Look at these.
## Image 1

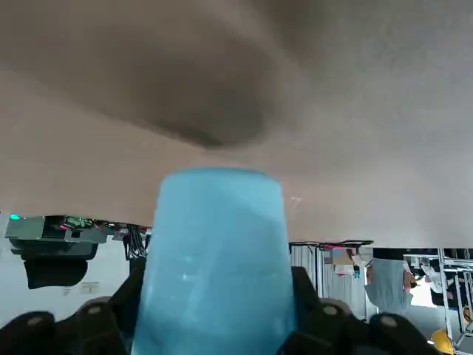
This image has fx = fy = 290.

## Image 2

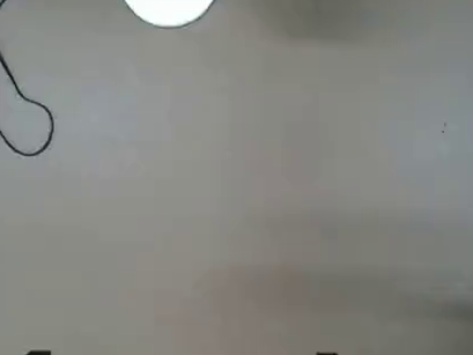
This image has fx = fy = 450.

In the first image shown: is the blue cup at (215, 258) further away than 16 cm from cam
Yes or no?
No
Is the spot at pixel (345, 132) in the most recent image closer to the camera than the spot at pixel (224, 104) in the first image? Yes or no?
No
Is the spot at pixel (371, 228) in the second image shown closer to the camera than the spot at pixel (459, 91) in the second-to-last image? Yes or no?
No
